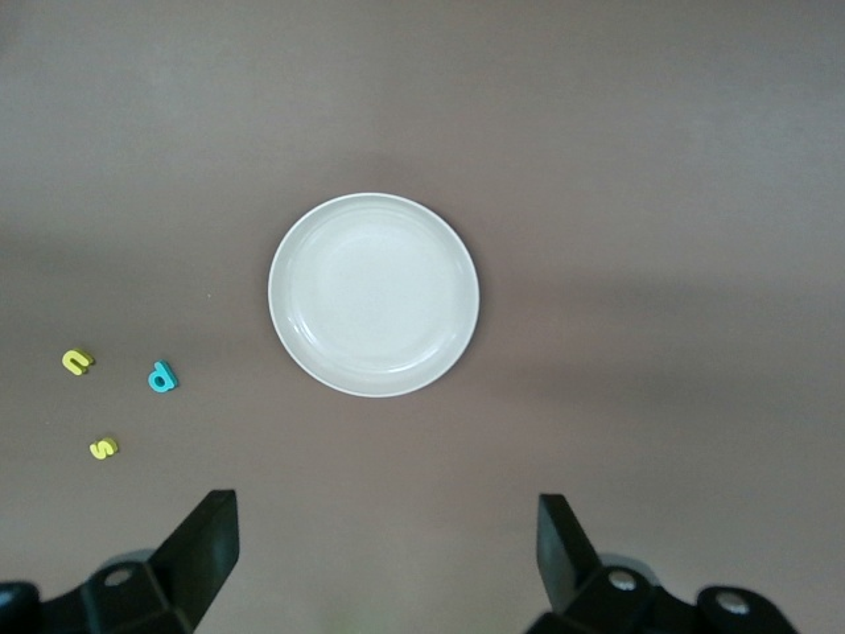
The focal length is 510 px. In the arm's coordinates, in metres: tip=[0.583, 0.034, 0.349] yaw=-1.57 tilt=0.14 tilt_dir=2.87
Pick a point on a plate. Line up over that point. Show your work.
Plate: at (374, 287)
Spot straight below the gripper: (424, 291)
Error right in the picture ≈ -0.049 m
Error up in the picture ≈ 0.005 m
Picture right, in the arm's axes = (cos(yaw), sin(yaw)) = (cos(-1.57), sin(-1.57)) = (0.001, -1.000)
Picture up, in the arm's axes = (-sin(yaw), cos(yaw)) = (1.000, 0.001)
Move = error right × picture right + error up × picture up = -0.049 × (0.001, -1.000) + 0.005 × (1.000, 0.001) = (0.005, 0.049) m
New position = tip + move = (0.583, 0.034) + (0.005, 0.049) = (0.588, 0.083) m
Distance to move = √(0.005² + 0.049²) = 0.049 m
Lined up before moving (within 0.02 m)? 0.049 ≥ 0.02, so no
